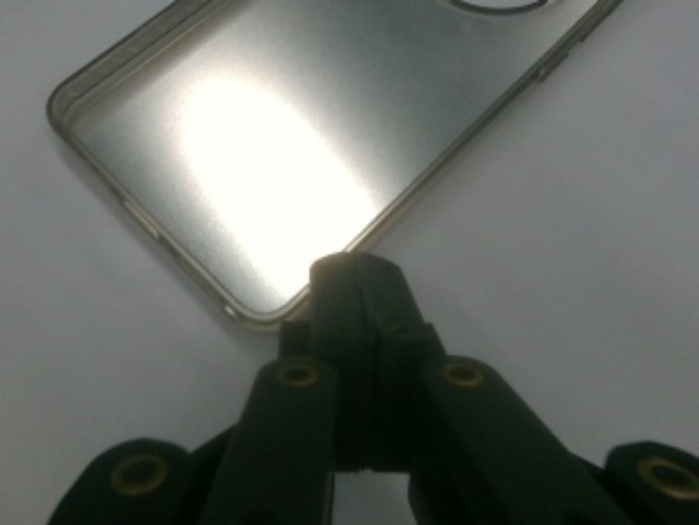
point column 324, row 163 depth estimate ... 12.6 centimeters
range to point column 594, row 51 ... 14.6 centimeters
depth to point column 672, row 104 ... 14.4 centimeters
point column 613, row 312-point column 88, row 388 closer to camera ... point column 88, row 388
